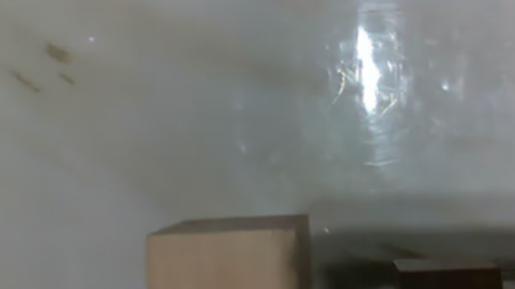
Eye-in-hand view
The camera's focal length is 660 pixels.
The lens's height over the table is 26.0 centimetres.
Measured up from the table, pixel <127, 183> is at 0.0 centimetres.
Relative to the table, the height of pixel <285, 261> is 4.7 centimetres.
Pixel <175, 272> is 4.6 centimetres above the table.
